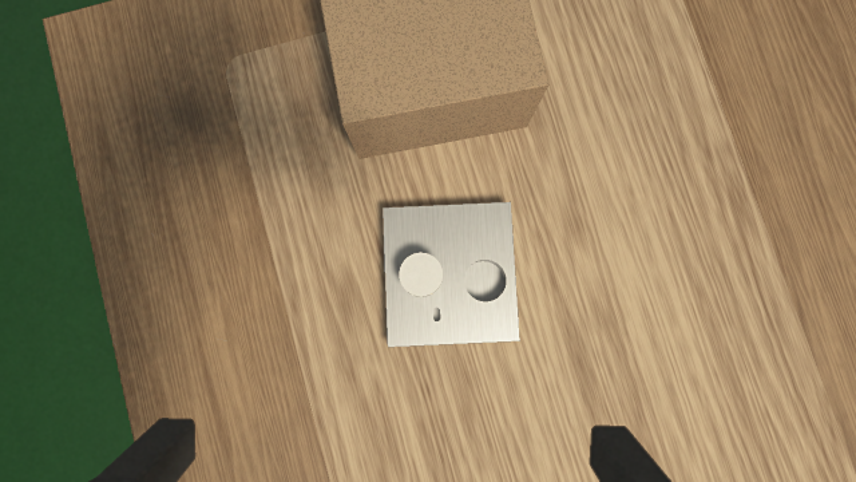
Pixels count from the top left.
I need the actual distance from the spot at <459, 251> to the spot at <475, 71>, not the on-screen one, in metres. 0.131
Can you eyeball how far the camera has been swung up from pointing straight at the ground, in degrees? 7
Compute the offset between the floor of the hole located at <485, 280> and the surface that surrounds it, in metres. 0.016
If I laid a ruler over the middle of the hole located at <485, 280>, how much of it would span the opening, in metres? 0.032
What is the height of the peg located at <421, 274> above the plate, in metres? 0.021
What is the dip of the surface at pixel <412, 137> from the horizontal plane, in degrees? 90
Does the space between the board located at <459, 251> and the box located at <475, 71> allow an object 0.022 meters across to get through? Yep
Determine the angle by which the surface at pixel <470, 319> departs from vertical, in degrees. 90
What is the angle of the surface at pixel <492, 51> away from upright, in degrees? 90
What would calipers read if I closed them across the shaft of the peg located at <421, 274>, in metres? 0.031
